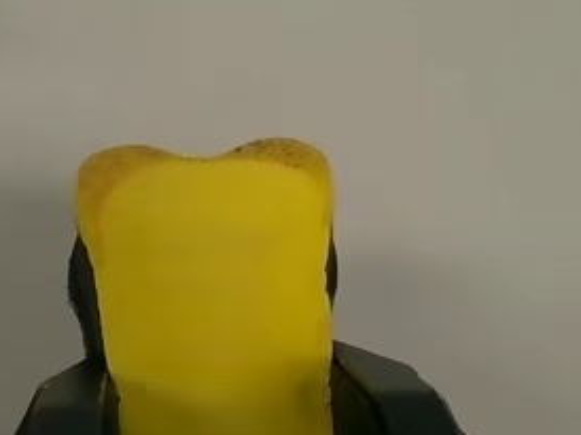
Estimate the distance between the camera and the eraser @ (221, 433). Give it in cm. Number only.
8.8
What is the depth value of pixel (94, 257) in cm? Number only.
9.5
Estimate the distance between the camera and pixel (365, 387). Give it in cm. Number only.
8.7
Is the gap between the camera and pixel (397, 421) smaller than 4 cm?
no
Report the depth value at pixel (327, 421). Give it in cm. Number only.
9.3
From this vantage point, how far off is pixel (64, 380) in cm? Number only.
8.9
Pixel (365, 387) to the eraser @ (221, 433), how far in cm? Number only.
1.6
